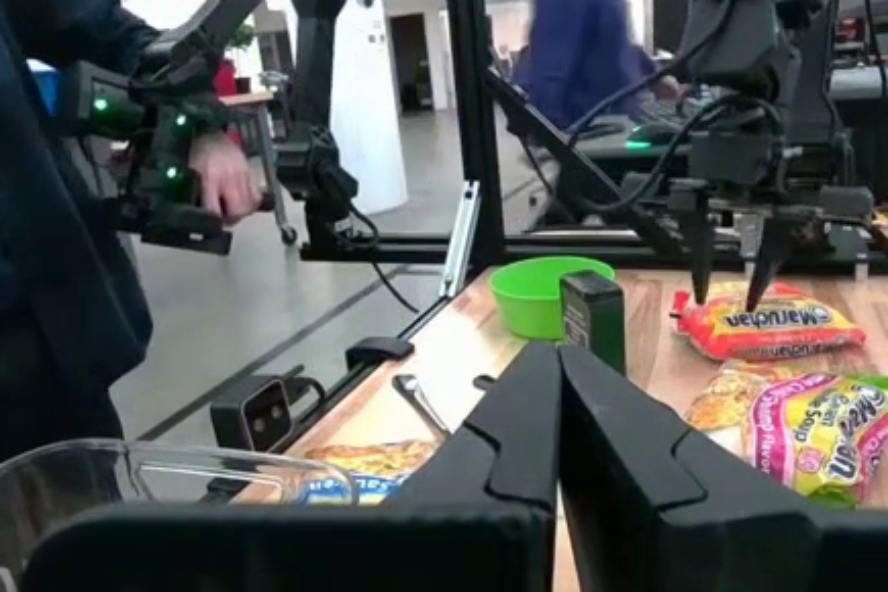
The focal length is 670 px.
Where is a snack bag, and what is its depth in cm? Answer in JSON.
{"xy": [793, 327], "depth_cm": 52.2}
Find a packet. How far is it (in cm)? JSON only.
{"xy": [380, 466], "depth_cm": 36.5}
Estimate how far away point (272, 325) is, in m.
2.991
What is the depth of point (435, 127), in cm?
472.5
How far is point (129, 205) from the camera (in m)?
0.513
